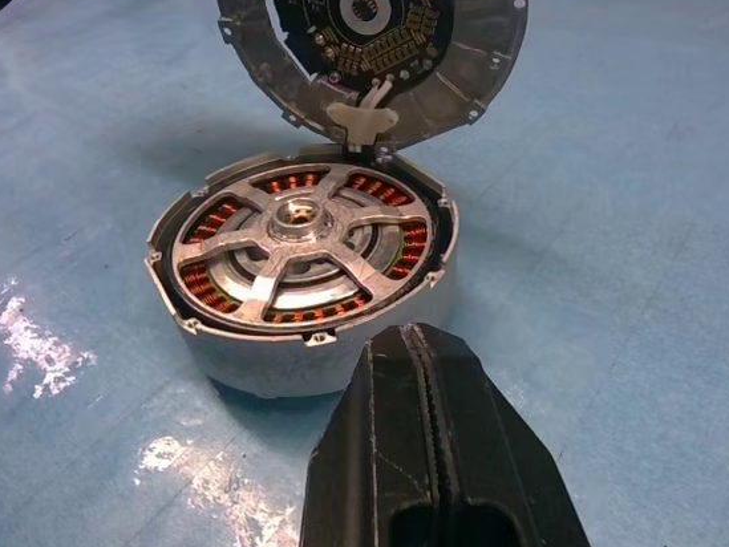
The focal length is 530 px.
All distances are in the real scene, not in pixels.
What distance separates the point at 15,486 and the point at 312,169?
0.141 metres

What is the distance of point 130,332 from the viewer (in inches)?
7.47

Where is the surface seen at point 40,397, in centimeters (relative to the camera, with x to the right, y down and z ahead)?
(-11.0, 4.2, 17.1)

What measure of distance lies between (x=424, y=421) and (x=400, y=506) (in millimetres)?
13

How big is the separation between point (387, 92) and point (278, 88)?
4.1 cm

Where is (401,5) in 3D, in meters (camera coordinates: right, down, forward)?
(0.012, -0.085, 0.167)

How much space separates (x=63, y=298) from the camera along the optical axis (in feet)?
0.676

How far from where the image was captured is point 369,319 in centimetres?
14.4

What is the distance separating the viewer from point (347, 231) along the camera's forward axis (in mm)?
172

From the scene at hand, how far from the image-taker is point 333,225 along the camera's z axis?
0.174 metres

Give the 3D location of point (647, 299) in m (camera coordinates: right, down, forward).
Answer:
(0.101, 0.009, 0.188)

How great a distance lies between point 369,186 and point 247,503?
0.112 meters

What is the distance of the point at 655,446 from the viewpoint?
149mm

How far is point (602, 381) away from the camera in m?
0.165

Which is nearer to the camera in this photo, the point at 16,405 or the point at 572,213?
the point at 16,405

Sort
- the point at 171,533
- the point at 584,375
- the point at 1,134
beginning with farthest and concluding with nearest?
the point at 1,134
the point at 584,375
the point at 171,533

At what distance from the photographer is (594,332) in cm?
17.9

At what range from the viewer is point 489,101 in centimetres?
17.5

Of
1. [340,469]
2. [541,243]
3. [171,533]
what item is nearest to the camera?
[340,469]

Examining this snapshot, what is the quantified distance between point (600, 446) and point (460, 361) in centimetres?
9.4

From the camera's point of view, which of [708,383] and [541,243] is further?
[541,243]

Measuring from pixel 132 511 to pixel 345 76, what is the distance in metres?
0.156
